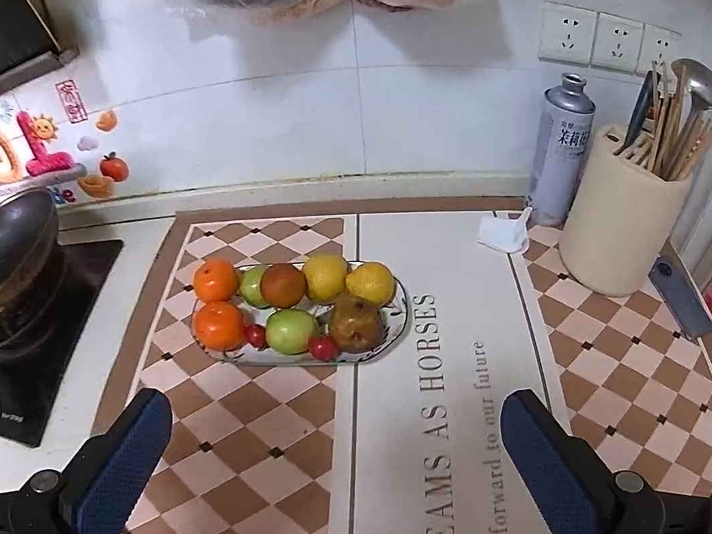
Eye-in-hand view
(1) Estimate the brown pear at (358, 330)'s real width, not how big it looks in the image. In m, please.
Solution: 0.060 m
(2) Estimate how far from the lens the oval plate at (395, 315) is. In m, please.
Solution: 0.508 m
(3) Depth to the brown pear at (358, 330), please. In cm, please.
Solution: 45.0 cm
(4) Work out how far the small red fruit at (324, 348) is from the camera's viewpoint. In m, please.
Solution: 0.457 m
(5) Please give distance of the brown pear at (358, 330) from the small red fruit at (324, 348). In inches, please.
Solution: 1.7 in
